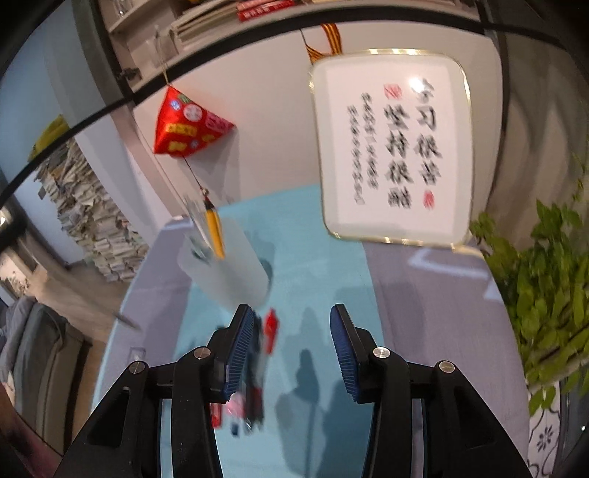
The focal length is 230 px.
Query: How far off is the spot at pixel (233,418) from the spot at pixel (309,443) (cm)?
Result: 8.0cm
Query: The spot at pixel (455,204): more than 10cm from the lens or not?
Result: yes
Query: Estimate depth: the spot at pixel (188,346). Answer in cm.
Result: 25.0cm
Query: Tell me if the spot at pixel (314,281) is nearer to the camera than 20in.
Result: yes
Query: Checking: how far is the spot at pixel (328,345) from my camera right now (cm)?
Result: 21.1cm
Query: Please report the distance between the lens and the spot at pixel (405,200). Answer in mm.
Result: 240mm
